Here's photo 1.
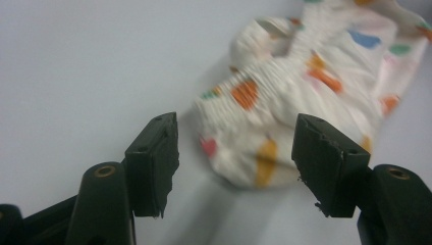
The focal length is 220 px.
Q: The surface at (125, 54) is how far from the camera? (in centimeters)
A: 18.1
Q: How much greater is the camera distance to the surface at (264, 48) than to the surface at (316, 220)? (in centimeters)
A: 4.8
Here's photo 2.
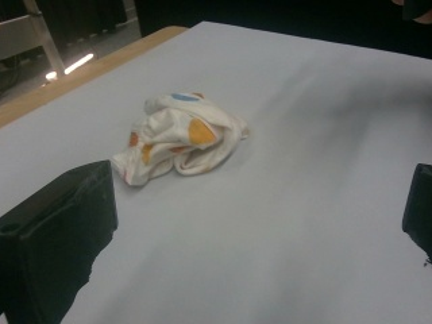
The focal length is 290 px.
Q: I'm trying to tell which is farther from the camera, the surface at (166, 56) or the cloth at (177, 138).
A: surface at (166, 56)
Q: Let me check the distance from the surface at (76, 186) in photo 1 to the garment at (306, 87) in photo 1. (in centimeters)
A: 14.8
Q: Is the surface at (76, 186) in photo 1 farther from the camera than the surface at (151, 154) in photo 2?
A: No.
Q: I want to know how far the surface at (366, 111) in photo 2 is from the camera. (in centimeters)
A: 37.0
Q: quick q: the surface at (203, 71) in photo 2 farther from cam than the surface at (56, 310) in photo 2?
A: Yes.
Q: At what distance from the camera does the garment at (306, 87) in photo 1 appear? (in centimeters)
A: 12.0
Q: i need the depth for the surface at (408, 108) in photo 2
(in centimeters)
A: 37.1
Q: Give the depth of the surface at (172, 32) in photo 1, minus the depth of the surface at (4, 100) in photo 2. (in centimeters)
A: -152.1
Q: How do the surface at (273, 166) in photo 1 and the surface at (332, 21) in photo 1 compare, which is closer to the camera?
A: surface at (273, 166) in photo 1
